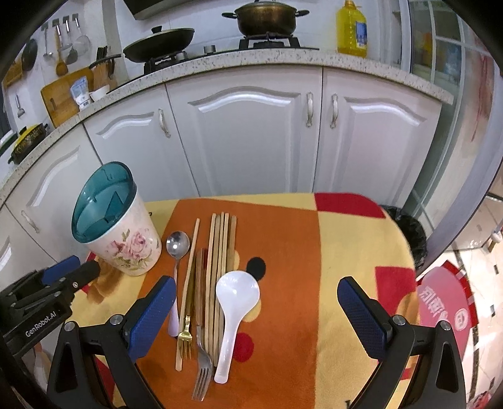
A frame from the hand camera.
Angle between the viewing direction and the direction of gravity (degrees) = 46 deg
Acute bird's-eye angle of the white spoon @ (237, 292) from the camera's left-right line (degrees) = 88 deg
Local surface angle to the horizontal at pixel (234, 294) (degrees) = 21 deg
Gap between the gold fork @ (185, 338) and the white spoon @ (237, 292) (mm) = 35 mm
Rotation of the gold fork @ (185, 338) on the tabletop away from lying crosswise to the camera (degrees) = 88 deg
